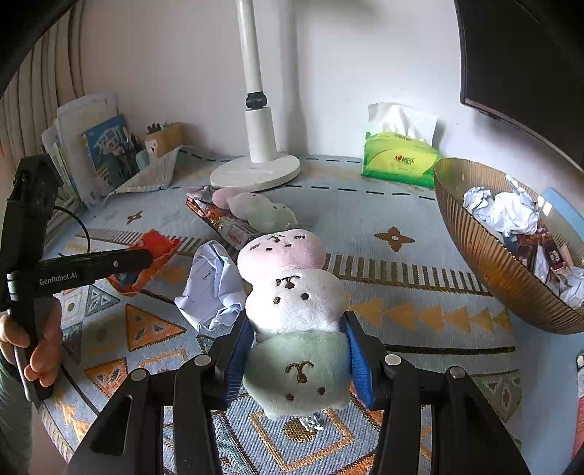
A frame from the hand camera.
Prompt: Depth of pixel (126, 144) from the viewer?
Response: 0.403 meters

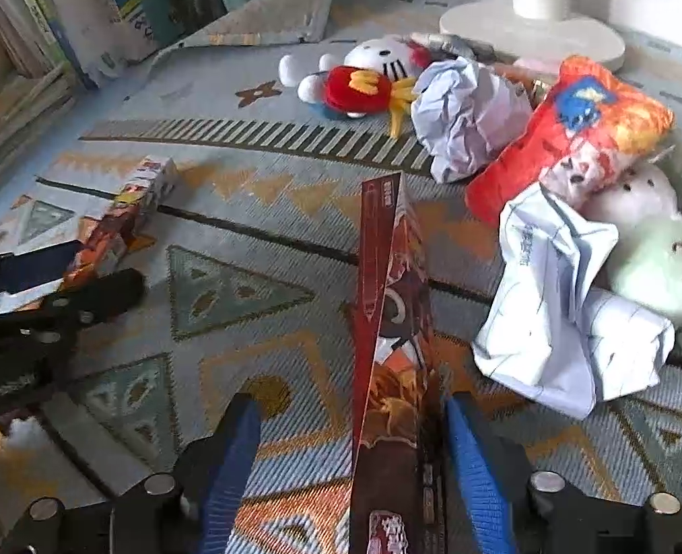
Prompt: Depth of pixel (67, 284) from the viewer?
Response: 0.169 meters

